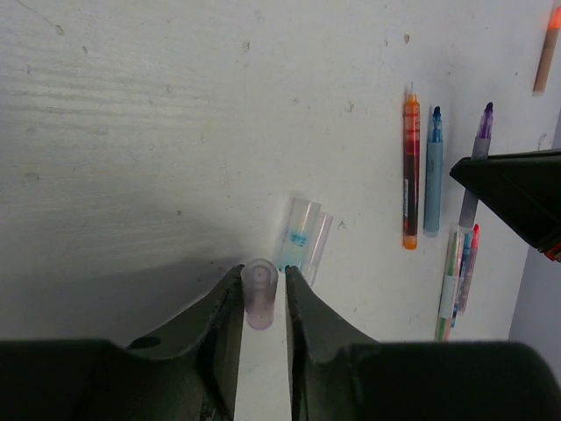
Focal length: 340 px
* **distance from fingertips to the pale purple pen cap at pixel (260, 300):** 1.7 cm
